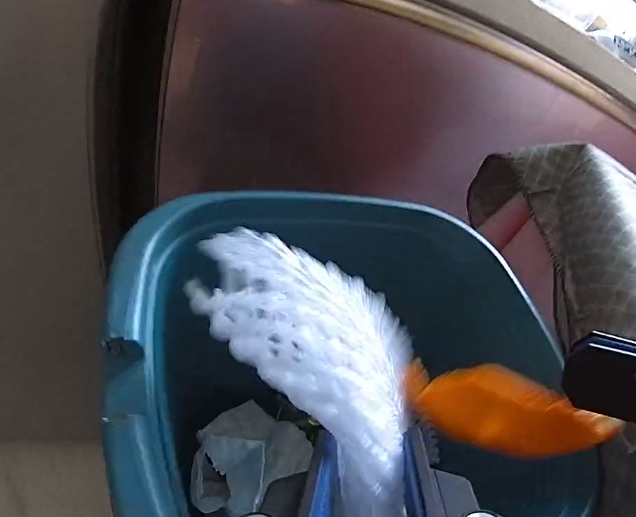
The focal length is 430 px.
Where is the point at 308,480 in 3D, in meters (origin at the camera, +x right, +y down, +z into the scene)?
(-0.003, 0.049, 0.086)

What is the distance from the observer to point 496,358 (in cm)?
22.2

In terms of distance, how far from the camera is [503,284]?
0.223 metres

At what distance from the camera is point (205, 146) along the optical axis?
0.427 meters

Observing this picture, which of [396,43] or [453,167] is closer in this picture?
[396,43]

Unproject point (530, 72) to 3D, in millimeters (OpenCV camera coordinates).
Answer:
(222, -215, 404)

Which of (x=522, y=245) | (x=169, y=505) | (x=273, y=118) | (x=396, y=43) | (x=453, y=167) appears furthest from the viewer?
(x=453, y=167)

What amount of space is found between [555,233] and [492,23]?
0.774 ft

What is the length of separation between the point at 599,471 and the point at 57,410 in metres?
0.686

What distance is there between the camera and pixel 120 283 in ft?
0.506

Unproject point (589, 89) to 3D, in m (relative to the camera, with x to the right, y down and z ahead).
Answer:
(0.316, -0.223, 0.422)

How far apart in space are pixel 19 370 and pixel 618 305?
630 millimetres

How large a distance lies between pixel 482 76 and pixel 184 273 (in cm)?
37.1

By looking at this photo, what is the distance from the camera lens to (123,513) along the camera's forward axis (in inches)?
3.84

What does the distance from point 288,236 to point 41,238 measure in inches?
10.63

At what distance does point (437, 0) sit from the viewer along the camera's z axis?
0.340m

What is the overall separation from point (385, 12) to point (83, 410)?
25.67 inches

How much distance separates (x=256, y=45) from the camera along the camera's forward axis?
35.6 cm

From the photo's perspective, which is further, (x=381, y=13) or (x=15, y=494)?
(x=15, y=494)

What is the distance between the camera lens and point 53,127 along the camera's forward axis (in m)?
0.272

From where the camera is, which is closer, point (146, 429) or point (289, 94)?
point (146, 429)

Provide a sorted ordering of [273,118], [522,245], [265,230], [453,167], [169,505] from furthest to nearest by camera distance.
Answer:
[453,167], [273,118], [522,245], [265,230], [169,505]

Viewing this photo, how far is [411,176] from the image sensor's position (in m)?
0.498
